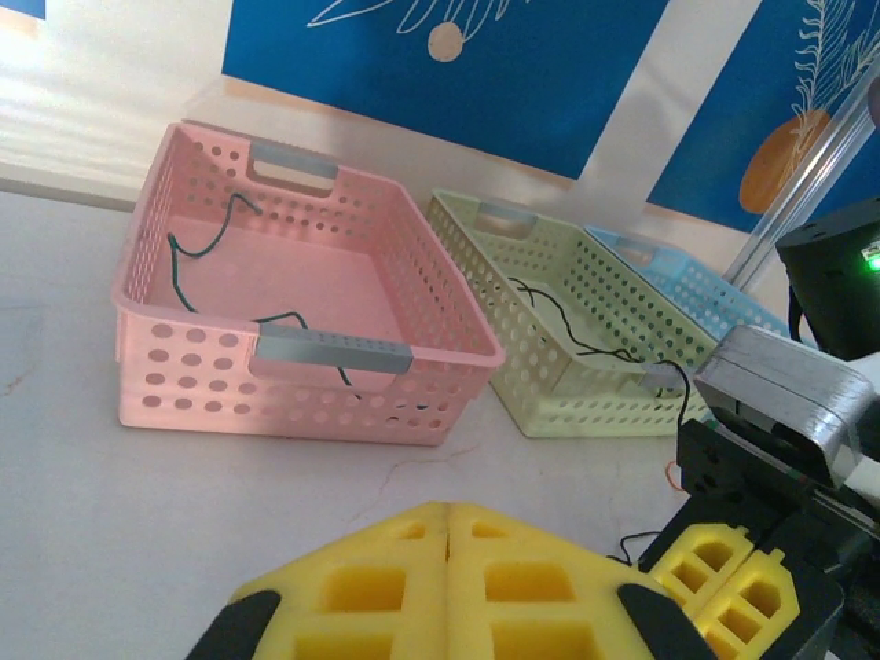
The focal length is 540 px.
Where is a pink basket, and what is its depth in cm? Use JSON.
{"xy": [347, 255], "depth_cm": 54.0}
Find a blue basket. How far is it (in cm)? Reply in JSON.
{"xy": [692, 285], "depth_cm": 73.8}
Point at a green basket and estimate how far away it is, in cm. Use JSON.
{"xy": [560, 392], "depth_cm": 37.7}
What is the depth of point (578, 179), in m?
0.67
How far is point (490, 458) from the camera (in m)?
0.37
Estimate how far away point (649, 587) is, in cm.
6.4
